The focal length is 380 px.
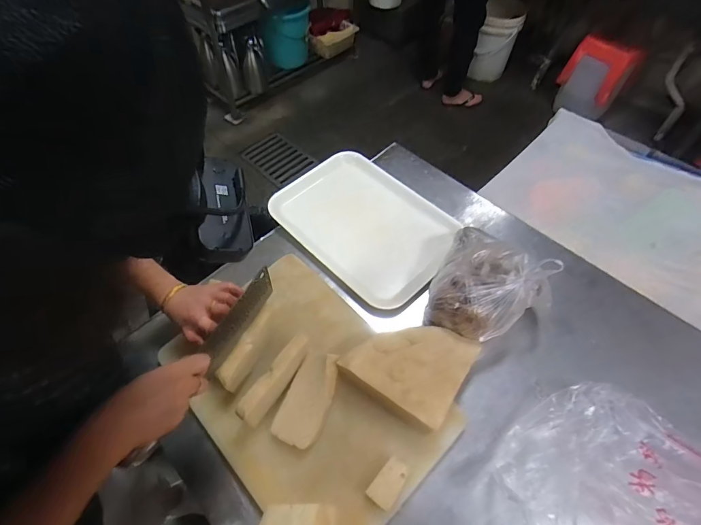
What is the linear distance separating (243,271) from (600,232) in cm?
89.6

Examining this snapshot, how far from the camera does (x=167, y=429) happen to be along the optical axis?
451mm

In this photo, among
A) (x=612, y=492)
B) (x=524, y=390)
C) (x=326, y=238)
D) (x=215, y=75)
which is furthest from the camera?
(x=215, y=75)

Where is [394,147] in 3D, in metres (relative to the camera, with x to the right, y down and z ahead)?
(0.111, -0.292, 0.965)

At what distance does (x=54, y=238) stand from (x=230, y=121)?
2.25 meters

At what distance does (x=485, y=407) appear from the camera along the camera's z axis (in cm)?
61.0

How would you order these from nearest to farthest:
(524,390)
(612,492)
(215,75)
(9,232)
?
(9,232) < (612,492) < (524,390) < (215,75)

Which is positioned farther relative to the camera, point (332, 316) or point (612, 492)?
point (332, 316)

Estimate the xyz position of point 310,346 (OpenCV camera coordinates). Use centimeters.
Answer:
(-6.8, 14.4, 65.1)

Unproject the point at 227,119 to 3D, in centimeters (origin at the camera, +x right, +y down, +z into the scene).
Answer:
(-72.3, -84.3, 224.1)

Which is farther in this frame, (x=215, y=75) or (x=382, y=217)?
(x=215, y=75)

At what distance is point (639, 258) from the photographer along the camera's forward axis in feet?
3.03

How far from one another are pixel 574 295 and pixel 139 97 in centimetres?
75.9

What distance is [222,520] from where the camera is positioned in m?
0.54

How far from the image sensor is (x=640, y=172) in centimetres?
97.9

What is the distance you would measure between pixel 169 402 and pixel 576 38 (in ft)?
8.24

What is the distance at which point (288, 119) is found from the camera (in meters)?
2.17

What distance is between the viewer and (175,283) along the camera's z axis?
25.21 inches

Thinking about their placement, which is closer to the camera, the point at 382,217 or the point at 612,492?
the point at 612,492

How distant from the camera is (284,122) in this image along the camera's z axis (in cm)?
217.1

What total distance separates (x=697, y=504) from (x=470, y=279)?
0.40 meters

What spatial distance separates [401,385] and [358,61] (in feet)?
7.96

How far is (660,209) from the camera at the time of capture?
876 millimetres
